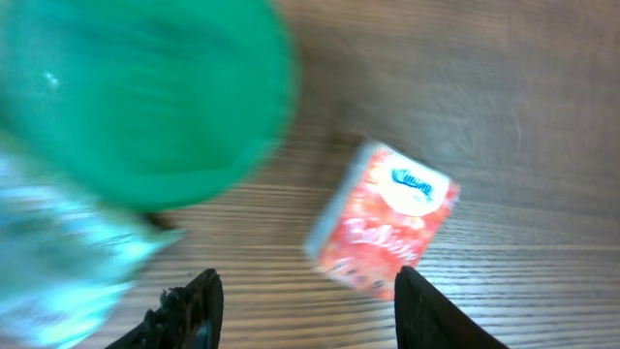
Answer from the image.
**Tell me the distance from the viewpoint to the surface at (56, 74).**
Close to 12.6 cm.

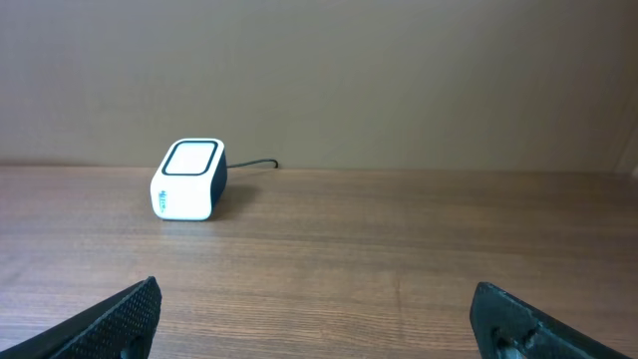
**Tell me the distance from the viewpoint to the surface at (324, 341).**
Close to 29.3 cm.

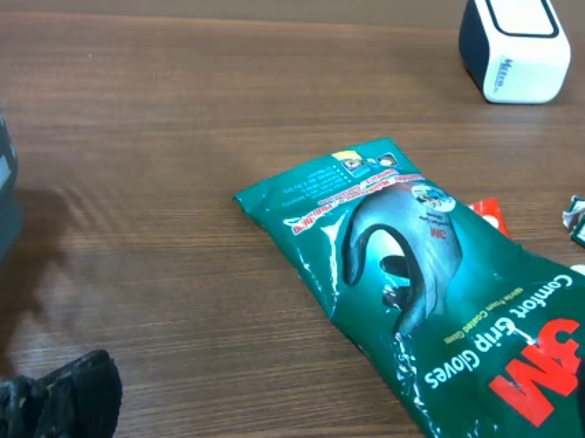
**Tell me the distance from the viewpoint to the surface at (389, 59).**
Close to 51.0 cm.

